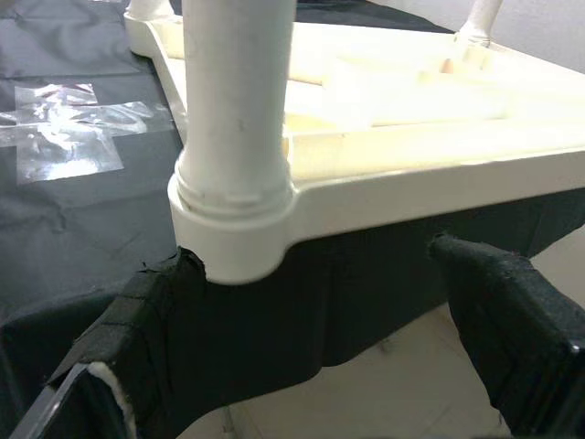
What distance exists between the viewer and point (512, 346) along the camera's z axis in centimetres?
7.0

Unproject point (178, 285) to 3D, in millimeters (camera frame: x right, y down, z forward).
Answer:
(-26, 16, 86)

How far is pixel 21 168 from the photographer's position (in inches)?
8.25

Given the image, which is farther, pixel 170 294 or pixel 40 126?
pixel 40 126

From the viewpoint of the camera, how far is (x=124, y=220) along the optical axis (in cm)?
18.8

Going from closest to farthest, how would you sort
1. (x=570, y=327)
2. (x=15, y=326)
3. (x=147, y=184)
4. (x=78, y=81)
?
(x=570, y=327) → (x=15, y=326) → (x=147, y=184) → (x=78, y=81)

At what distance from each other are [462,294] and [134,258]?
13.9 cm

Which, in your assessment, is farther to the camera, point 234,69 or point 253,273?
point 253,273

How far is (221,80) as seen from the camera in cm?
10.6

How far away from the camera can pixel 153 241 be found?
17.8 centimetres

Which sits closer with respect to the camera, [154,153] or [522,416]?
[522,416]

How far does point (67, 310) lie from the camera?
0.145 m

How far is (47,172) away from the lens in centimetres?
21.0

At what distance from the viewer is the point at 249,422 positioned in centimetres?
78.1

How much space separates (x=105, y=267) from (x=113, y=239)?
0.019 meters

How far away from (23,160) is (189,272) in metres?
0.186

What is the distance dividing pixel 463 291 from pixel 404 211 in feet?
0.312

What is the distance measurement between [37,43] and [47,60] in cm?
5.3

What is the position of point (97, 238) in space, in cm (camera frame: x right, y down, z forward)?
(-9.3, 0.9, 17.6)

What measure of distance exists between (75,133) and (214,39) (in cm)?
19.0

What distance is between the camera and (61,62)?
13.11 inches

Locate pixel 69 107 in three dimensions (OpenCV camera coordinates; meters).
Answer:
(-0.163, -0.081, 0.271)

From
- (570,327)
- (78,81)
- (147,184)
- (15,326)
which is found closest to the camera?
(570,327)
